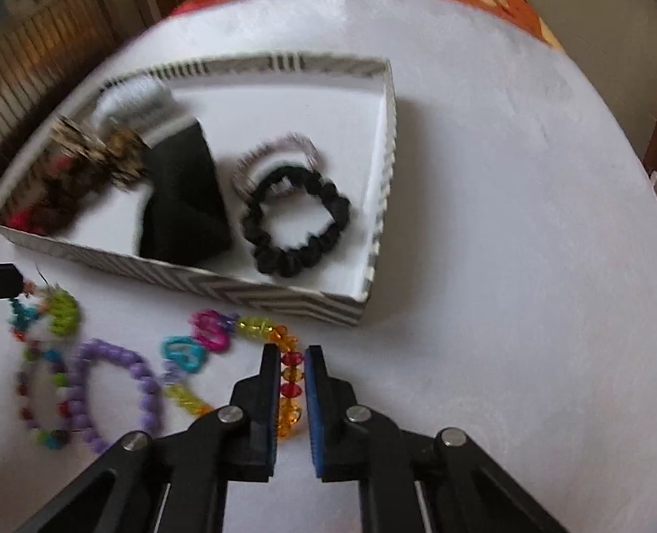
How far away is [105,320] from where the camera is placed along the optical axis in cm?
14.7

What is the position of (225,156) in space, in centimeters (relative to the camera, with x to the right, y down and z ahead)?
(-7.5, -8.3, 21.0)

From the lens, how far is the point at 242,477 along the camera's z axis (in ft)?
0.208

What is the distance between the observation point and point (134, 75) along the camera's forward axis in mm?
255

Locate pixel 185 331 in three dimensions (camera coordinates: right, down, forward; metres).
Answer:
(-0.074, 0.034, 0.147)

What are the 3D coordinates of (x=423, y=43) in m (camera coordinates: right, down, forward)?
(0.116, -0.250, 0.270)

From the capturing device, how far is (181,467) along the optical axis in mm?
53

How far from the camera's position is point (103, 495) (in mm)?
43

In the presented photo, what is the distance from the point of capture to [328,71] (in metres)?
0.244

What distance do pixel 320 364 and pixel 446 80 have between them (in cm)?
30.9

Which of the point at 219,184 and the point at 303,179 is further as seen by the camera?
the point at 219,184

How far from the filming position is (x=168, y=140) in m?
0.169

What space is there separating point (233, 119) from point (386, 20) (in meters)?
0.227

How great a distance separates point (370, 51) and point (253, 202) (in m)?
0.238

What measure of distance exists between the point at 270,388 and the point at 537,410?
5.67 inches

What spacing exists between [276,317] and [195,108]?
22.7 centimetres

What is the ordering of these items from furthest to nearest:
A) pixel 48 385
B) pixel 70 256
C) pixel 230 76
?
pixel 230 76
pixel 70 256
pixel 48 385

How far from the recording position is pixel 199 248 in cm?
14.8

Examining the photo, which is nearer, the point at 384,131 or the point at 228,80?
the point at 384,131

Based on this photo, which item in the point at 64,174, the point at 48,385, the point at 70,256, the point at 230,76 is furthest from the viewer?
the point at 230,76

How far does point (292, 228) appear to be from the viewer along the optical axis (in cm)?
17.7

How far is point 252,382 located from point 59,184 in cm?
23.1

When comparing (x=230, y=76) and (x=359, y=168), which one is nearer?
(x=359, y=168)
